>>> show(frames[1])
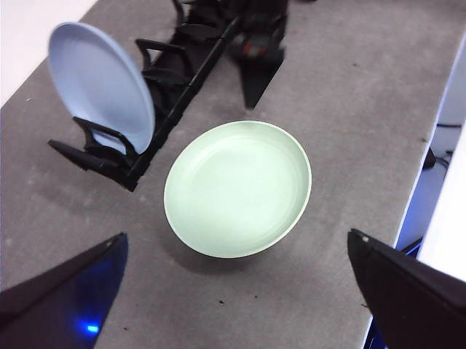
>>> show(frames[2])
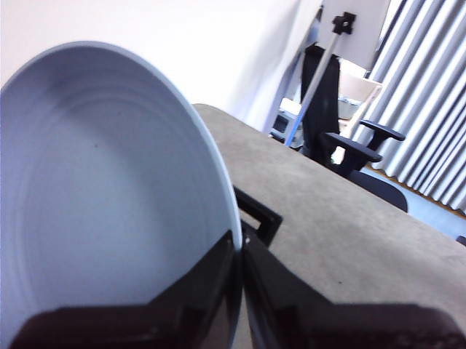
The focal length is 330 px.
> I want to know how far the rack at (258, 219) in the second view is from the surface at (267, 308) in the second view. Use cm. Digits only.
36.2
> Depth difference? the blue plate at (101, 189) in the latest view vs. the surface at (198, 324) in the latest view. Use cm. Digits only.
11.0
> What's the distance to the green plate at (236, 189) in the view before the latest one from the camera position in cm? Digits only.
45.4
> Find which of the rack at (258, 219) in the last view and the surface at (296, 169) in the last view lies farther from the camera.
surface at (296, 169) in the last view
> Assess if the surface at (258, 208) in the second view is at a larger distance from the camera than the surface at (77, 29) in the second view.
nope
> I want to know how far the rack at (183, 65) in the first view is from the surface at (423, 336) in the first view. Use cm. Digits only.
55.7
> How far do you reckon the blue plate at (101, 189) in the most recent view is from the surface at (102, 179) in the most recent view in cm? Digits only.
0.6
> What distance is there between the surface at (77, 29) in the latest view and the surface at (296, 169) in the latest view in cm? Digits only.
51.2
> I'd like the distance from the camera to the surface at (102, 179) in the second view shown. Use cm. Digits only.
17.6
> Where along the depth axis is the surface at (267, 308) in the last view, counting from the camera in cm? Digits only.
8.0
